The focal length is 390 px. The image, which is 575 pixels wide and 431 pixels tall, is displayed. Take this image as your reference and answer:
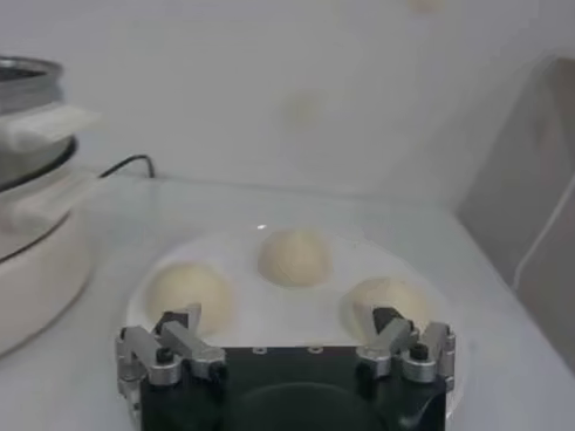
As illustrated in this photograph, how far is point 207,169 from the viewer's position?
0.687 metres

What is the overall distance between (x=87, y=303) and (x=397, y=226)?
0.450m

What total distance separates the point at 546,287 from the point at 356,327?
1.883 feet

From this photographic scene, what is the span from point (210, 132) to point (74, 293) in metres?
0.367

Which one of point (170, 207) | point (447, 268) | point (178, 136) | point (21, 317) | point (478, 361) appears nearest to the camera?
point (21, 317)

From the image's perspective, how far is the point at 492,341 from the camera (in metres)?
0.401

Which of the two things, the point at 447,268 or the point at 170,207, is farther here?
the point at 170,207

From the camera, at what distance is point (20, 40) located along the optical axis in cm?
60.5

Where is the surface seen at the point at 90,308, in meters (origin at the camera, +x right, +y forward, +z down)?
(-0.203, 0.382, 0.096)

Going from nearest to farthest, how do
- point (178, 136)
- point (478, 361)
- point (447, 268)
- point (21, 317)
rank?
point (21, 317), point (478, 361), point (447, 268), point (178, 136)

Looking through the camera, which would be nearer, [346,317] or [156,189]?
[346,317]

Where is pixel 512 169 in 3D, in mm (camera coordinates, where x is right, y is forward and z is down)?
(386, 690, -79)

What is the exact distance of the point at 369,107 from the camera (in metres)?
0.648

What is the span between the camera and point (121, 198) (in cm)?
60.7

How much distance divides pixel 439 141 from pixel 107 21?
1.893 ft

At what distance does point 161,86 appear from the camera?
2.075 feet

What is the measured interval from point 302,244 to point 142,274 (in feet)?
0.633

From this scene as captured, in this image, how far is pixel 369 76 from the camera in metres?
0.630

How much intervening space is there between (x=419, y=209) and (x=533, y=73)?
268 mm

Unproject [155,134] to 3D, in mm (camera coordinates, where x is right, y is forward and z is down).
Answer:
(-232, 663, -142)

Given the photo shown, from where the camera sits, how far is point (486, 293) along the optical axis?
0.473 metres

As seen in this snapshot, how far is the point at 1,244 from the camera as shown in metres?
0.294

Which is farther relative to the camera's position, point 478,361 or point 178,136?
point 178,136
